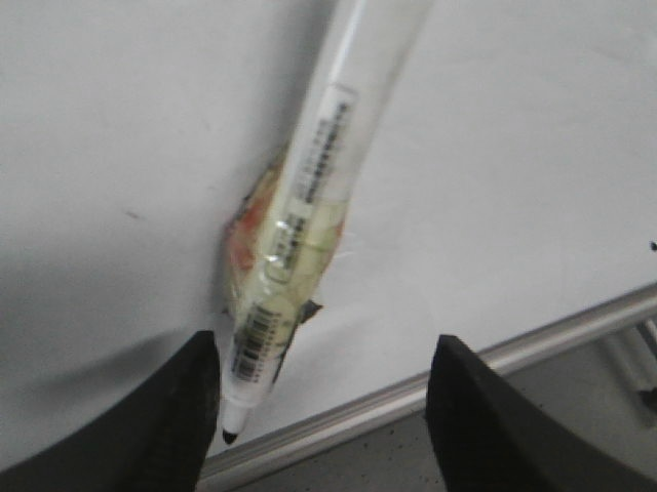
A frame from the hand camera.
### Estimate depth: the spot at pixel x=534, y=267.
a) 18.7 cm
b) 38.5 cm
a) 18.7 cm

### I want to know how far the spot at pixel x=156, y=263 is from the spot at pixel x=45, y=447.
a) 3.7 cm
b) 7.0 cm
b) 7.0 cm

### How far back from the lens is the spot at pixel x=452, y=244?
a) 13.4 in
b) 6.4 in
b) 6.4 in

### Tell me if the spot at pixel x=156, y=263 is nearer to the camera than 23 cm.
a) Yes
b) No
a) Yes

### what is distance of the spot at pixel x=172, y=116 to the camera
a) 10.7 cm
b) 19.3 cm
a) 10.7 cm

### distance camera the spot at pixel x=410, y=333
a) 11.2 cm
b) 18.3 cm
b) 18.3 cm

